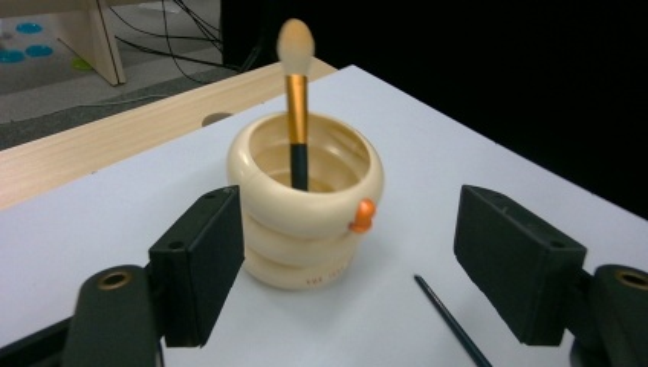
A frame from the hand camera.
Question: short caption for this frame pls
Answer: Gripper facing a cream cup on a table

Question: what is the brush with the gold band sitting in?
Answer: in the cream-colored cup

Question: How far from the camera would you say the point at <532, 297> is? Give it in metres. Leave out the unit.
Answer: 0.071

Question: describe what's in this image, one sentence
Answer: A cream-colored ribbed cup holding a makeup brush stands on a white surface between two black gripper fingers, with a thin dark stick lying nearby.

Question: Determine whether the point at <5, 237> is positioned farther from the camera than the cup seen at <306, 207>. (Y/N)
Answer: Y

